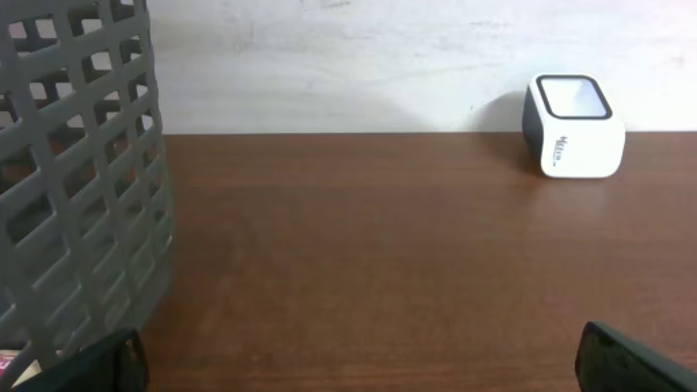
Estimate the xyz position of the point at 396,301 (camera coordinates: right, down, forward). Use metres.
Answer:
(0.038, 0.083, 0.343)

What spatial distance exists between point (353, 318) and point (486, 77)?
0.402m

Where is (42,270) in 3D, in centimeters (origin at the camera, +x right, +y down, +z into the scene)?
(-14.7, 3.6, 21.5)

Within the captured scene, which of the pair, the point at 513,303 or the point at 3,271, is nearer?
the point at 3,271

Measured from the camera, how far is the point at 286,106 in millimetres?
618

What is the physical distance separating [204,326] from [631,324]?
0.314 metres

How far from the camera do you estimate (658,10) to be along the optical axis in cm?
53.1

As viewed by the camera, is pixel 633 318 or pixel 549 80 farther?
pixel 549 80

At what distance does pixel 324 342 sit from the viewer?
311mm

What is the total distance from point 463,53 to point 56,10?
480mm

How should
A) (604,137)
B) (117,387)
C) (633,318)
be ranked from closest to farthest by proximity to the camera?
(117,387), (633,318), (604,137)

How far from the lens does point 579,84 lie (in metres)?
0.524

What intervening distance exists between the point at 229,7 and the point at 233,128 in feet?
0.535

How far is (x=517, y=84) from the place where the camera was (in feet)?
1.929

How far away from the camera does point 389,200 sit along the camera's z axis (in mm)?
471

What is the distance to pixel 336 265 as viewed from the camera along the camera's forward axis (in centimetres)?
38.3

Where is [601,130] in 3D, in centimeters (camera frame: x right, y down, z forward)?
(27.8, -7.1, 47.1)

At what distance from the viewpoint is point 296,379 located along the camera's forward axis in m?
0.286

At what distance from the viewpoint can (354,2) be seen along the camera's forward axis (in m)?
0.544

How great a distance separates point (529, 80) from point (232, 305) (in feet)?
1.438

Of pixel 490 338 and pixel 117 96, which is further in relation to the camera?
pixel 490 338

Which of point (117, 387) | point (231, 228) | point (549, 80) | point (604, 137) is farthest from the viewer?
point (549, 80)

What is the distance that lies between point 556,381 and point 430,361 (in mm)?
81
